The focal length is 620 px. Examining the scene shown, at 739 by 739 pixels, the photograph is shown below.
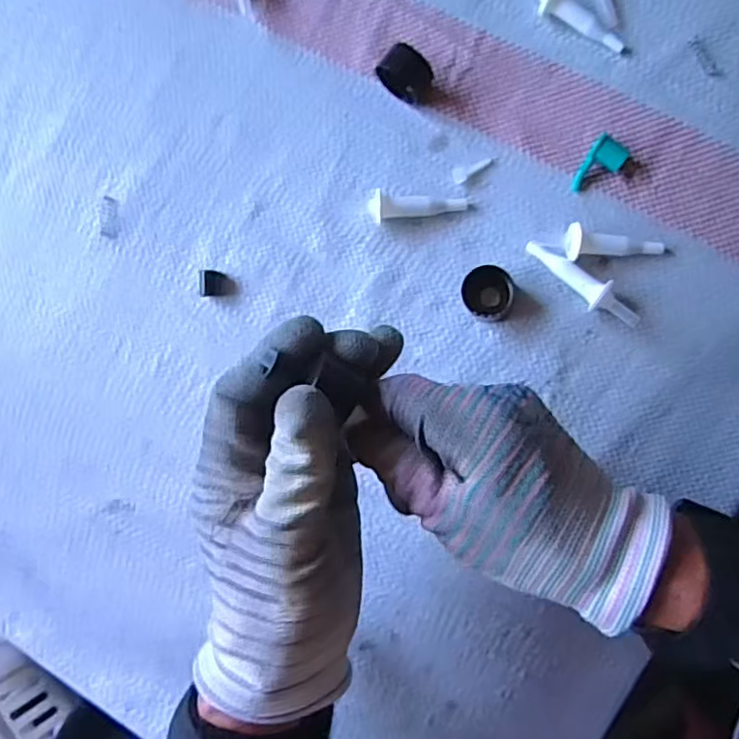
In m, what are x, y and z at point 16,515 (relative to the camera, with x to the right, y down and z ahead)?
(-0.219, 0.091, 0.421)

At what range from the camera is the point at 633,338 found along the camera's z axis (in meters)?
0.353

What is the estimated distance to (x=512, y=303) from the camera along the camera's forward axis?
1.198 feet

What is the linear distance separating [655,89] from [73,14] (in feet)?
1.250

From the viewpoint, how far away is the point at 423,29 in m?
0.387

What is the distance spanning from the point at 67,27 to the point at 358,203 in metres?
0.233

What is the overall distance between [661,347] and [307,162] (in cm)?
24.6

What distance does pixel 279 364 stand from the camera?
250mm

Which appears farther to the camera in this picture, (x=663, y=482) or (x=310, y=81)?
(x=310, y=81)

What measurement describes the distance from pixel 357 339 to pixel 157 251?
8.30 inches

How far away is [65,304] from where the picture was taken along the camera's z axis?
42.6cm

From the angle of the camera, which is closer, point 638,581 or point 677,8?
point 638,581

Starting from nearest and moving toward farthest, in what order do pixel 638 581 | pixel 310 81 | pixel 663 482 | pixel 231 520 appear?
pixel 638 581, pixel 231 520, pixel 663 482, pixel 310 81

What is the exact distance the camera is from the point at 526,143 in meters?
0.371

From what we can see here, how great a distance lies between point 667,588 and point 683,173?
0.811 ft

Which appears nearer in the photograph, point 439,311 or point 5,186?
point 439,311

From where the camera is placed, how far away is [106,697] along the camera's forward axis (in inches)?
16.03

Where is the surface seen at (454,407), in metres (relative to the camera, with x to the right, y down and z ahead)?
(0.034, 0.015, 0.240)

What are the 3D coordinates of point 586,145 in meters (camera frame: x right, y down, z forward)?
(0.133, -0.136, 0.363)

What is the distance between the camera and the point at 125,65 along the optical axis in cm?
42.5

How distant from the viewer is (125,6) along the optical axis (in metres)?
0.427

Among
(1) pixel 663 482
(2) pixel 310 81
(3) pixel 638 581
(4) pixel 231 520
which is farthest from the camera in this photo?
(2) pixel 310 81

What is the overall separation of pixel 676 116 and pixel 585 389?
17.3 cm
